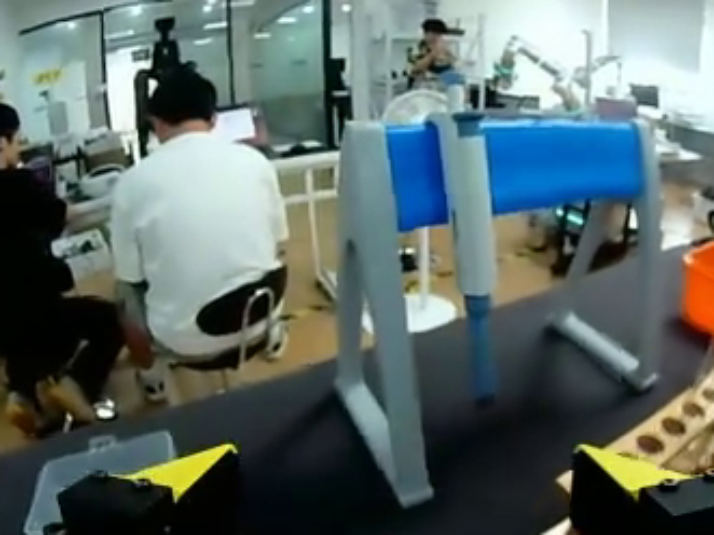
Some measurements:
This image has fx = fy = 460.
the depth at the surface at <249, 158>, in cm? Answer: 118.1 cm
Report the depth difference of the surface at <568, 48> with respect to the pipette at <477, 253>. In cm, please. Answer: 490.9 cm
please estimate depth for the surface at <266, 518>
In cm, please. Answer: 31.9 cm
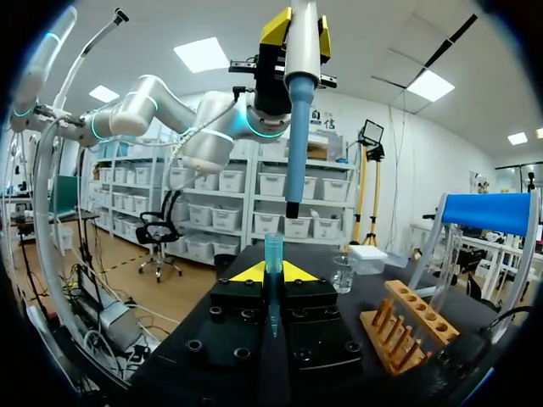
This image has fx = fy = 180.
the depth at the surface at <419, 205>, in cm? Answer: 219.9 cm
please estimate depth for the pipette at <299, 111>
In cm, please. Answer: 9.8 cm
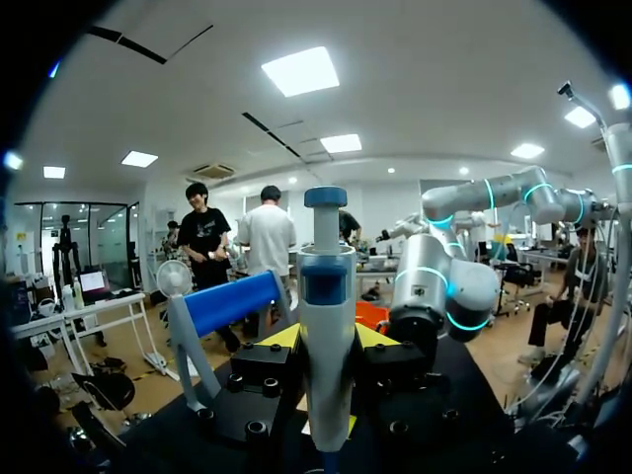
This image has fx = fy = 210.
the depth at the surface at <212, 364>, in cm? Answer: 150.0 cm
please estimate depth for the surface at <195, 360>
In cm, please. Answer: 22.9 cm
